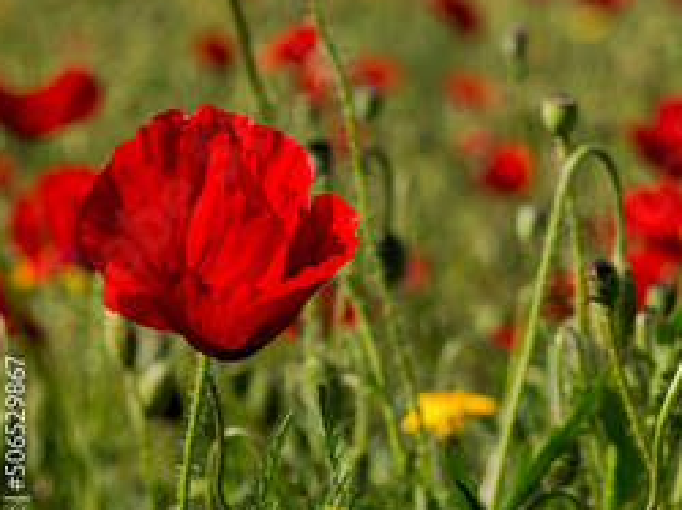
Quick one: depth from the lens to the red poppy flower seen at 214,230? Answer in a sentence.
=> In camera coordinates, the red poppy flower seen at 214,230 has a depth of 56.4 cm.
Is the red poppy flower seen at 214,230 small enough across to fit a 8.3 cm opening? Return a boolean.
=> true
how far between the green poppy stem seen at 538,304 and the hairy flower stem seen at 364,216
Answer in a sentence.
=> The real-world distance between the green poppy stem seen at 538,304 and the hairy flower stem seen at 364,216 is approximately 8.3 cm.
